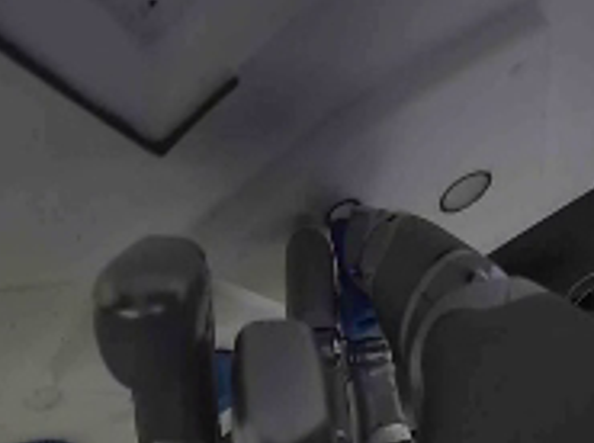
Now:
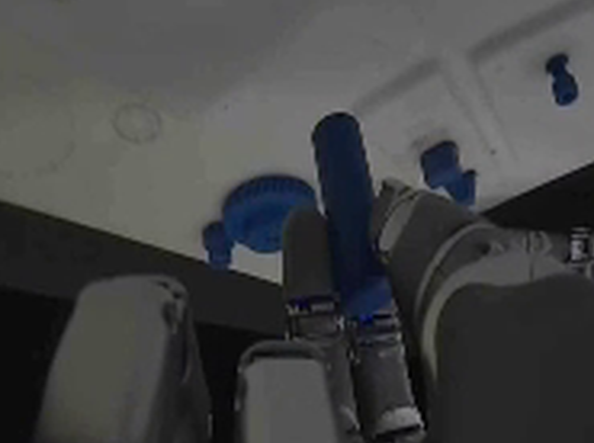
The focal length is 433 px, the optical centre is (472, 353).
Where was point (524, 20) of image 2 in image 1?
[262, 174]
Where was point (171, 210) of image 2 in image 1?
out of view
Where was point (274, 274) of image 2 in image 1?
out of view
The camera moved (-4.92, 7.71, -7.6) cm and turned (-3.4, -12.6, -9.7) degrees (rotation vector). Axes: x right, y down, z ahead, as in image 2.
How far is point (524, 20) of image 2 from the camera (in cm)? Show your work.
Same point in image 1: (262, 174)
Lens distortion: too large to triangulate
Estimated depth ~ 18.3 cm
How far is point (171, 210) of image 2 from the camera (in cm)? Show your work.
Same point in image 1: out of view, so can't triangulate
Estimated depth ~ 21.5 cm
